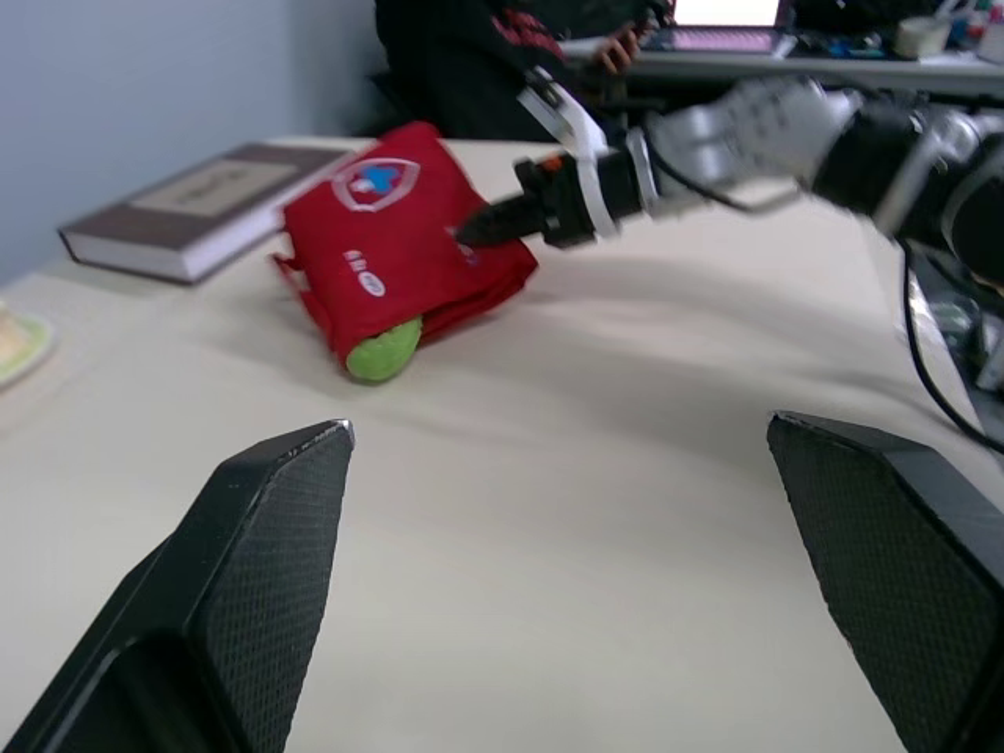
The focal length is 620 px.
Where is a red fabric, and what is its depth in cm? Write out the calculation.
Position in the image: (381, 262)
Opposite edges: (306, 307), (479, 196)
Size in the image = √((479 − 306)² + (307 − 196)²) = 206 px
Actual size ≈ 15.0 cm
Distance from the camera = focal length × actual size / size in the image = 620 × 15.0 / 206 = 45.1 cm
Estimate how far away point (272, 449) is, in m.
0.08
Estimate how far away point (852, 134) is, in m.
0.33
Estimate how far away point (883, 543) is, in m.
0.07
